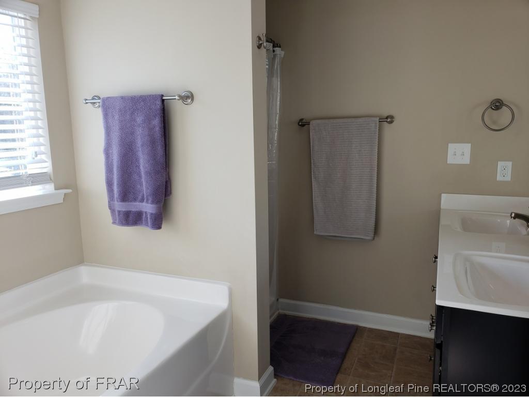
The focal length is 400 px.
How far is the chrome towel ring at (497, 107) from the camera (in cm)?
232.0
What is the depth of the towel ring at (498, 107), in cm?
232.0
